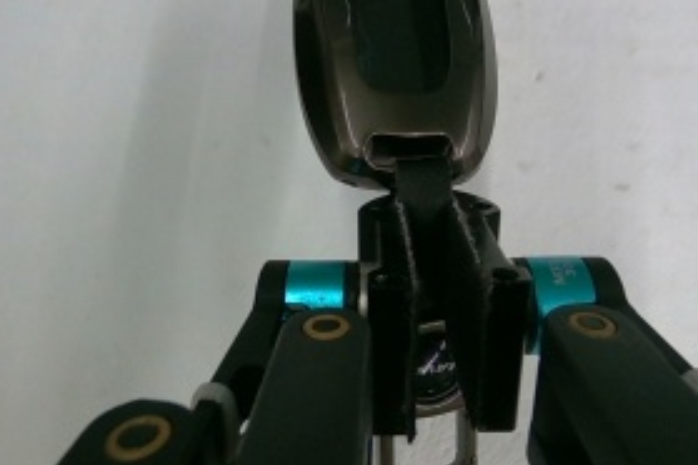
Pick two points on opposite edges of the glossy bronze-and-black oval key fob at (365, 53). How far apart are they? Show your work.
True span ≈ 3.9 cm
Opposite edges: (296, 53), (494, 53)
Apparent span = 494 - 296 = 198 px
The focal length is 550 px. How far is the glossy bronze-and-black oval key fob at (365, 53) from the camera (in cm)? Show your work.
Depth = focal length · true span / apparent span = 550 · 3.9 / 198 = 10.8 cm
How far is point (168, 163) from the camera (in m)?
0.159
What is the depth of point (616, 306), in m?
0.082
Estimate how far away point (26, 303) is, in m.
0.147
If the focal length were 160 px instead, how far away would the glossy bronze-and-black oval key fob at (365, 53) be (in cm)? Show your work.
Depth = focal length · true span / apparent span = 160 · 3.9 / 198 = 3.2 cm
